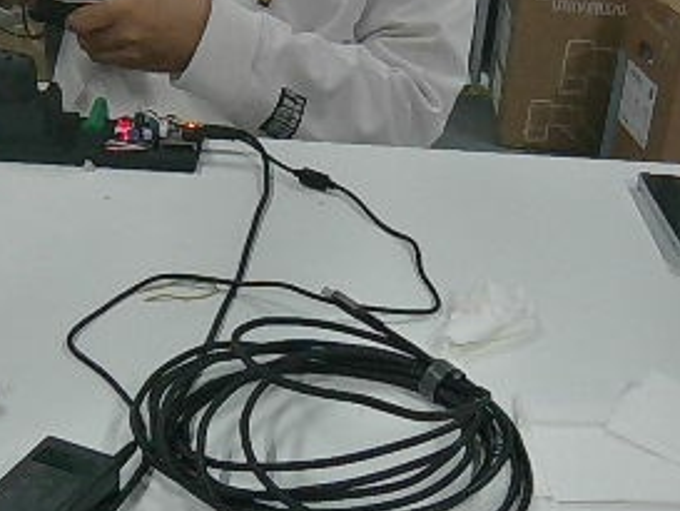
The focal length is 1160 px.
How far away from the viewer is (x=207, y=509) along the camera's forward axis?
2.004 ft

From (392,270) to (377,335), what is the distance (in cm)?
11.1

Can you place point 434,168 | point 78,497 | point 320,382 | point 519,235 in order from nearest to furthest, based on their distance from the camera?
point 78,497 < point 320,382 < point 519,235 < point 434,168

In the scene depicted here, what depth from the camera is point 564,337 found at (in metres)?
0.783

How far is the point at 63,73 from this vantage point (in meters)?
1.231

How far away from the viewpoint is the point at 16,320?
30.18 inches

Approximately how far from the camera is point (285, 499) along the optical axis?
597 mm

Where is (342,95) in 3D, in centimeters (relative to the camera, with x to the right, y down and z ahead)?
(0.2, -16.4, 121.8)

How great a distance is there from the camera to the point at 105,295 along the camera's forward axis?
0.803m

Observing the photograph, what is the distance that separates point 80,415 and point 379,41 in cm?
69.7

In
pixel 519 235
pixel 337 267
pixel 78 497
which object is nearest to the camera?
pixel 78 497

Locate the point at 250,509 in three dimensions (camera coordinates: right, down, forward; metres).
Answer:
(-0.047, 0.133, 0.598)

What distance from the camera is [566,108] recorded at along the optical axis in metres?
2.910

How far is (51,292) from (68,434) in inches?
6.48

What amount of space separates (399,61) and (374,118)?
0.071 metres

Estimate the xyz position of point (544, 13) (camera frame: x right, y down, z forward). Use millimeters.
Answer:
(485, -571, 2816)

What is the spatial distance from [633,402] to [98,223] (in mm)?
427

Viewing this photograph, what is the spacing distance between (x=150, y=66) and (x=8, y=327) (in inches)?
18.95

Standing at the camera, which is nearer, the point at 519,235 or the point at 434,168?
the point at 519,235

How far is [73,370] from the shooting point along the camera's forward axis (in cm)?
72.0

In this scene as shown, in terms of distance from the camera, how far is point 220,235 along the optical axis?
889 millimetres
